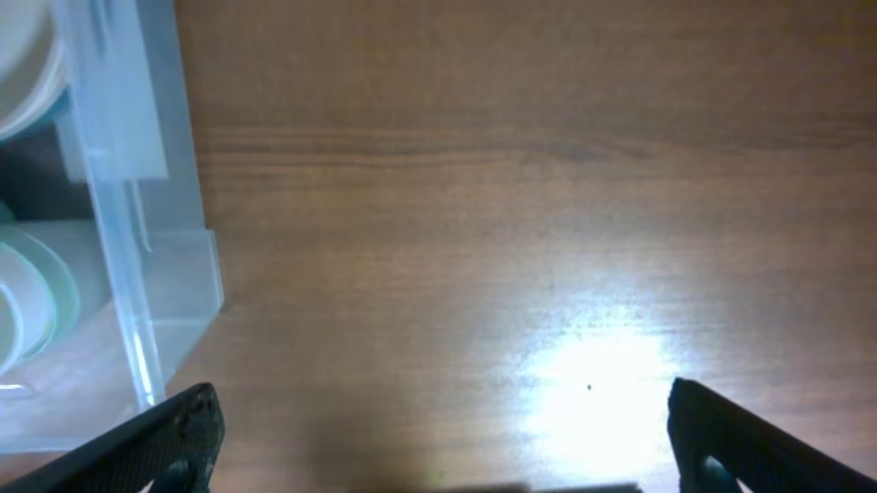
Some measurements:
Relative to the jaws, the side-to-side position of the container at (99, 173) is 15.4 cm to the left.
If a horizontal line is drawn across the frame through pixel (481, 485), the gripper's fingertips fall above it.
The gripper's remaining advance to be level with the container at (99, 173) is 12.3 cm.
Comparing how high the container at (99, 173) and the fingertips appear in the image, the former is higher.
